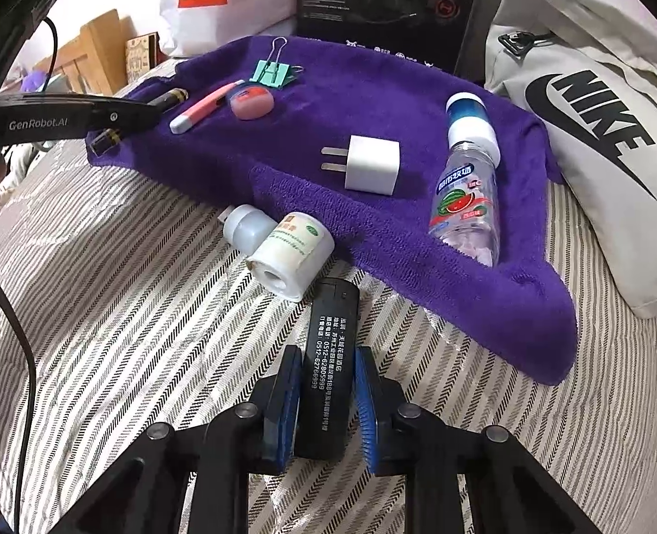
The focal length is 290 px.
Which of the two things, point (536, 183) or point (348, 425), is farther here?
point (536, 183)

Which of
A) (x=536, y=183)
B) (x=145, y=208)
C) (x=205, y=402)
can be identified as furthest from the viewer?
(x=145, y=208)

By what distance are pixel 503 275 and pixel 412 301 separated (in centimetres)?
4.8

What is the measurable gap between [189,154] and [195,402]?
0.130m

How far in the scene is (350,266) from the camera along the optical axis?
14.7 cm

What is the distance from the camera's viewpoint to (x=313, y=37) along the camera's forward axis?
29.1cm

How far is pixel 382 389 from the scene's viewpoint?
0.292 ft

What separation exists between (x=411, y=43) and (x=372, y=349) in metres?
0.323

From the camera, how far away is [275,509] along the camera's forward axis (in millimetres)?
89

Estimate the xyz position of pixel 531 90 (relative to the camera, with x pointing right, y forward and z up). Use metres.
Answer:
(0.177, 0.173, 0.157)

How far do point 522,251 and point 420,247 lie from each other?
0.191 ft

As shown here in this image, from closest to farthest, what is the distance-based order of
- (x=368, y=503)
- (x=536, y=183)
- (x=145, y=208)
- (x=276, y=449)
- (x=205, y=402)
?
1. (x=276, y=449)
2. (x=368, y=503)
3. (x=205, y=402)
4. (x=536, y=183)
5. (x=145, y=208)

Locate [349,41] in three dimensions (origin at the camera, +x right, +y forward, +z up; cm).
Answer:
(2.5, 27.8, 27.8)

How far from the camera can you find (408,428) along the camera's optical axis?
69 mm

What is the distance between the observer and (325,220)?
5.01 inches

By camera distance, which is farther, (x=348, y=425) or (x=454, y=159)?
(x=454, y=159)

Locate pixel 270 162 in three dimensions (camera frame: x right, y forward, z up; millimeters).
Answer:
(-38, 180, 69)

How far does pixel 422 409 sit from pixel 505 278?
2.53 inches

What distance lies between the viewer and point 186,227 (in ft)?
0.523

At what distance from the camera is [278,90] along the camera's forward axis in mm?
233

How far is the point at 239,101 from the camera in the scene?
196 mm

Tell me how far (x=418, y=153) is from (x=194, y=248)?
160 millimetres

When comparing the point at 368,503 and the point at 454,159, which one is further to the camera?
the point at 454,159
